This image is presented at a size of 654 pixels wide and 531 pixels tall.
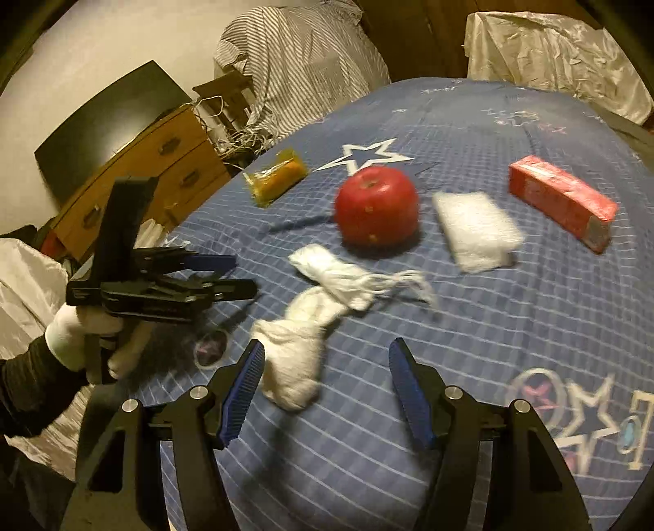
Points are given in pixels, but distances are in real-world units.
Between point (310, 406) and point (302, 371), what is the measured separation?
0.03 m

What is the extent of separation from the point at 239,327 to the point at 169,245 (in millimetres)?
304

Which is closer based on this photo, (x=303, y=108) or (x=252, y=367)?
(x=252, y=367)

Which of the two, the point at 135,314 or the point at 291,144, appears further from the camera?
the point at 291,144

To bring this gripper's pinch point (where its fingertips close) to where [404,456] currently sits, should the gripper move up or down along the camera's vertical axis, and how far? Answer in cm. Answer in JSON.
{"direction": "down", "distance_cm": 6.5}

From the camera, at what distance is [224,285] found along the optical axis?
192mm

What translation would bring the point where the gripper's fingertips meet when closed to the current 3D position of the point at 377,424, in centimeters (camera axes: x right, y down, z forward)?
(3.0, 5.1, 0.2)

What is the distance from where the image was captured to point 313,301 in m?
0.18

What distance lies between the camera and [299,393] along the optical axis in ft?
0.47

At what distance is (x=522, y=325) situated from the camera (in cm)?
13.4

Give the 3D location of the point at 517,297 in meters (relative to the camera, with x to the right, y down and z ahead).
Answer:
(0.142, 0.013, 0.148)

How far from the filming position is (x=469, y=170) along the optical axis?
27.0cm

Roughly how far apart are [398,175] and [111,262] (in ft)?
0.81

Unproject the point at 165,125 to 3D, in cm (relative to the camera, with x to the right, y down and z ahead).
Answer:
(-65.1, -62.2, 71.3)

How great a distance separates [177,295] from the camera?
0.16 metres

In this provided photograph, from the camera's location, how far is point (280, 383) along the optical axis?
0.472 ft

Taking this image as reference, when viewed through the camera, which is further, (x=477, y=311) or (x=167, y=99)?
(x=167, y=99)

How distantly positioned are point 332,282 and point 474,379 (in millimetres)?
122

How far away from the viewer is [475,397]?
12.0cm

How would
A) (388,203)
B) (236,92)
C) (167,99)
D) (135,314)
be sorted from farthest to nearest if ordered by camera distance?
(236,92) > (167,99) > (388,203) > (135,314)

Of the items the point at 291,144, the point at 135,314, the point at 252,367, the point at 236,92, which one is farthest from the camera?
the point at 236,92

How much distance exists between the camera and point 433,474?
0.10 meters

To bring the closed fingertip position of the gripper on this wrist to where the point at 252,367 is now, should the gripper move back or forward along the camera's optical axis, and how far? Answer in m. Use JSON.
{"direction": "back", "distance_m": 0.028}

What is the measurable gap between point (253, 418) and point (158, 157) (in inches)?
41.00

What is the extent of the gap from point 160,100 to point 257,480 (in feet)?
4.82

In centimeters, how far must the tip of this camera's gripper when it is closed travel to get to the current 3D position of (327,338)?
5.5

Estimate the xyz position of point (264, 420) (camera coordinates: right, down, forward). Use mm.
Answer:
(-45, 101, 156)
